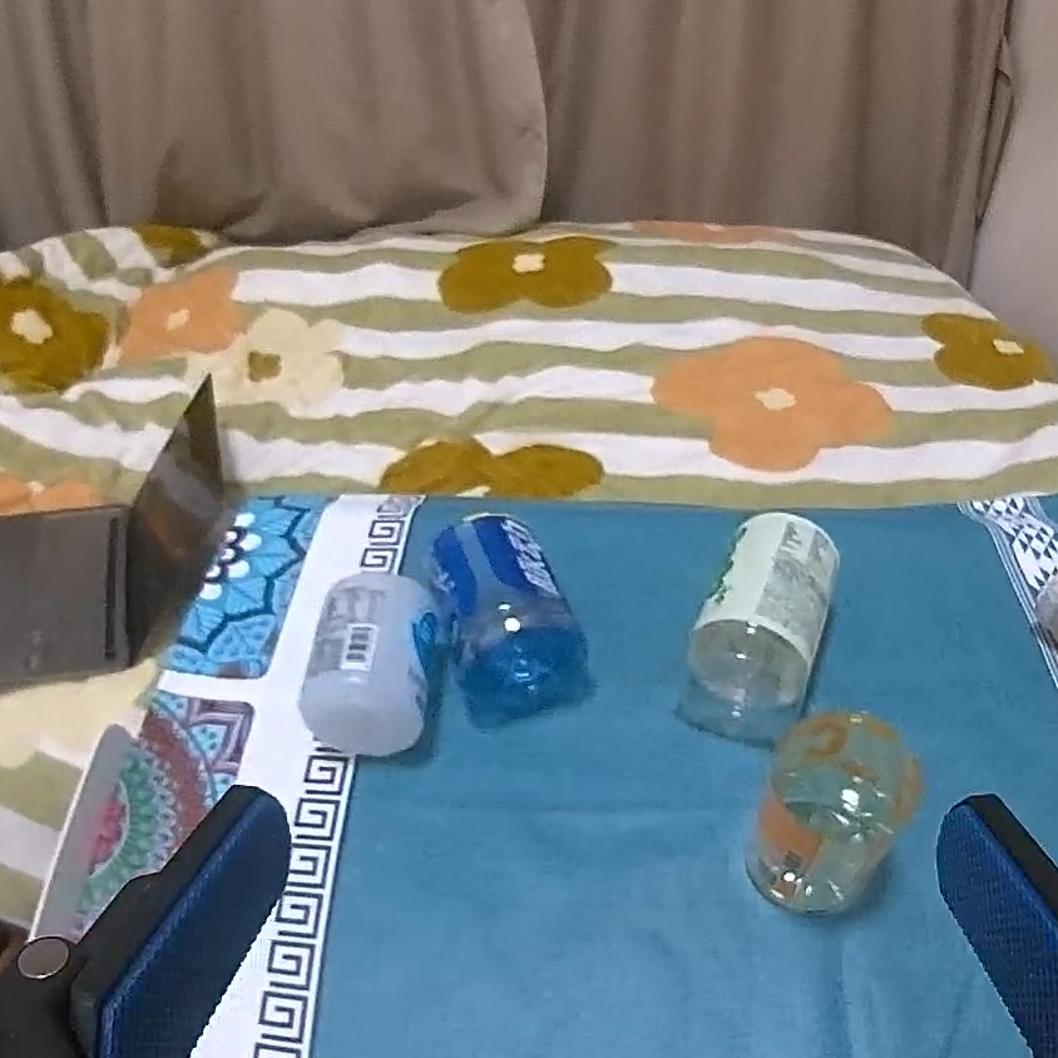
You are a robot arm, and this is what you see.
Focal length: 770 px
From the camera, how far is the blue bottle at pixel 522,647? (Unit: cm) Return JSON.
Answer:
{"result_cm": 36.0}
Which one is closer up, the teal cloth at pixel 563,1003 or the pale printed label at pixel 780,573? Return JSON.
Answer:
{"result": "teal cloth"}
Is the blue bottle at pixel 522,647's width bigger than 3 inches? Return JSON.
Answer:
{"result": false}
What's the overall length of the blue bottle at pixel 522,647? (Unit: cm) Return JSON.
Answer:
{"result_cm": 10.6}
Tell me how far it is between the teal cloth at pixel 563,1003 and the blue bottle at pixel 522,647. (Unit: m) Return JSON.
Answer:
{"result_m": 0.164}
